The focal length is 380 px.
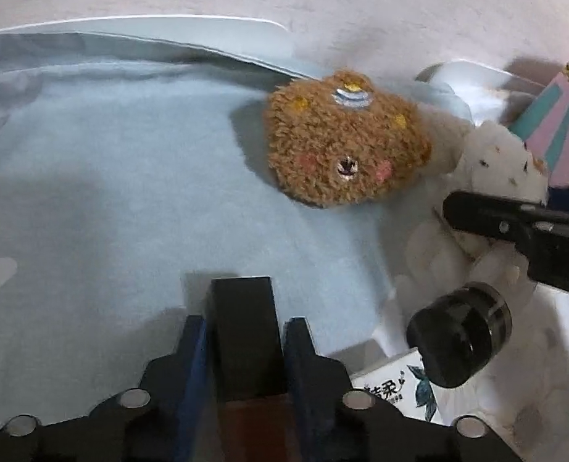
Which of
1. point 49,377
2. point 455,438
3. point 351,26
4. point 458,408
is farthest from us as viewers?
point 351,26

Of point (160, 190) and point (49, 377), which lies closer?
point (49, 377)

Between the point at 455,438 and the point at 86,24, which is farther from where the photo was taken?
the point at 86,24

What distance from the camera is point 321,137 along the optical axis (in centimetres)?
15.1

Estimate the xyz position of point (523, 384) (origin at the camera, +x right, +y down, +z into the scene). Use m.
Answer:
(0.110, 0.067, 0.137)

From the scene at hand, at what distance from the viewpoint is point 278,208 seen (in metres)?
0.161

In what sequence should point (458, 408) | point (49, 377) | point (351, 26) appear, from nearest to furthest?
point (49, 377) < point (458, 408) < point (351, 26)

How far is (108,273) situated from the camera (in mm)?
124

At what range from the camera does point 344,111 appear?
0.508ft

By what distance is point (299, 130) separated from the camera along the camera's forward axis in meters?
0.150

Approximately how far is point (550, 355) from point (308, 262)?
136 mm

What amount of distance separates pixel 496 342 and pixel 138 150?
6.64 inches

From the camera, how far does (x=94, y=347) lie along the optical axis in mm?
110

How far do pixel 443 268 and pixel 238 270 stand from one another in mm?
96

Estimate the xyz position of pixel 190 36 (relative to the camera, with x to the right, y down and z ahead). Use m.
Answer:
(-0.044, -0.097, 0.168)

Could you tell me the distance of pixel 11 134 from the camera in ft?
0.435

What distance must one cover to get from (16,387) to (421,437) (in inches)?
4.67

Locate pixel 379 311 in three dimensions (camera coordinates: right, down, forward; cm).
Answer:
(3.9, 3.3, 15.1)

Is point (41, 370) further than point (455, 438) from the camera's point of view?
Yes

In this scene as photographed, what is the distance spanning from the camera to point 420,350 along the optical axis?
136mm

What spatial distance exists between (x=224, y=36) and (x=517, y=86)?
0.243 meters

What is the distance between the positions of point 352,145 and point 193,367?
0.347 feet

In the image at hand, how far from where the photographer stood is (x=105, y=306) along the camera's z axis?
4.64 inches
